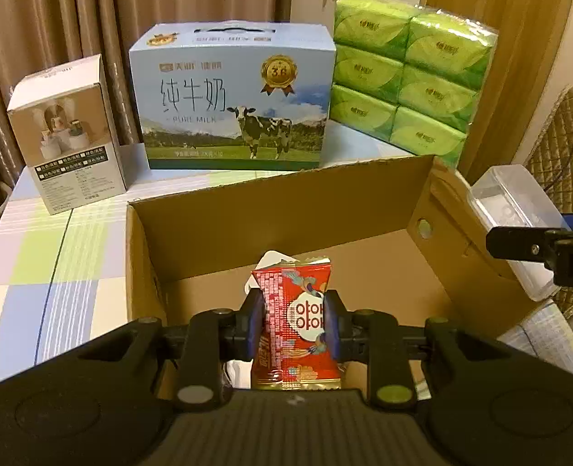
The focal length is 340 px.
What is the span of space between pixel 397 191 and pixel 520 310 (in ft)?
0.645

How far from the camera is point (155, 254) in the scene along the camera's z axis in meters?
0.332

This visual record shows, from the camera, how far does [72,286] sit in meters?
0.359

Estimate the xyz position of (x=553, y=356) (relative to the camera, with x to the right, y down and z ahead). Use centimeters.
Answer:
(34.5, 16.7, 32.1)

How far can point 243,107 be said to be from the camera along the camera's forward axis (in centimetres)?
43.8

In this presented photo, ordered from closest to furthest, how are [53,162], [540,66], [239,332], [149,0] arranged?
[239,332], [53,162], [540,66], [149,0]

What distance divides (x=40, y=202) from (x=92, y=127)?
0.605 feet

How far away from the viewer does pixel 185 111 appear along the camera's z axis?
43.5 centimetres

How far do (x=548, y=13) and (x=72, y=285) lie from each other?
3.556 feet

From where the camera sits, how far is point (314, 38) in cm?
40.4

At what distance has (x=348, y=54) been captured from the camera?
0.516 meters

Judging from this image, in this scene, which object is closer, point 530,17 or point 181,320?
point 181,320

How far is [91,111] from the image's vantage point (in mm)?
357

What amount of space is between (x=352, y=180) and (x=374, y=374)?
0.293 meters

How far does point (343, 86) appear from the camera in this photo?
56.8 cm

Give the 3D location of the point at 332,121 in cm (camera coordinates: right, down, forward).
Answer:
(8.9, -21.5, 63.2)

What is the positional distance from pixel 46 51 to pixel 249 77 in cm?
113.3

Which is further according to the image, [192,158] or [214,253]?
[192,158]

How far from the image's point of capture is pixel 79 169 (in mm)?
403

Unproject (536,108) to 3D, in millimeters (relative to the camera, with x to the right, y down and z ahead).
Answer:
(711, -344, 728)

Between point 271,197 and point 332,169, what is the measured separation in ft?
0.218

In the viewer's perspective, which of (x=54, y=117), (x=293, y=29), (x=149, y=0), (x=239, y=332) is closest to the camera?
(x=239, y=332)

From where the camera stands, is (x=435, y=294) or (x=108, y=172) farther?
(x=108, y=172)
